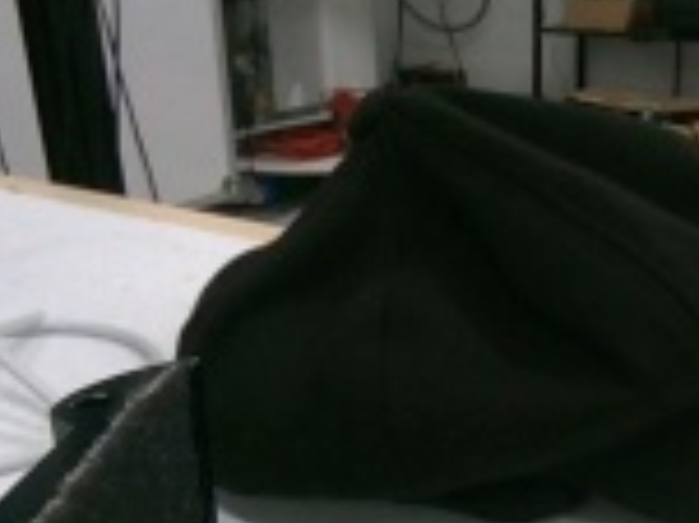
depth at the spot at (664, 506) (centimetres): 29
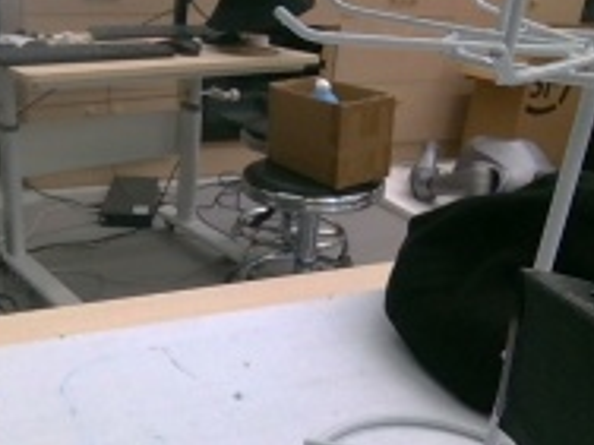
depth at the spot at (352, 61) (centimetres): 295
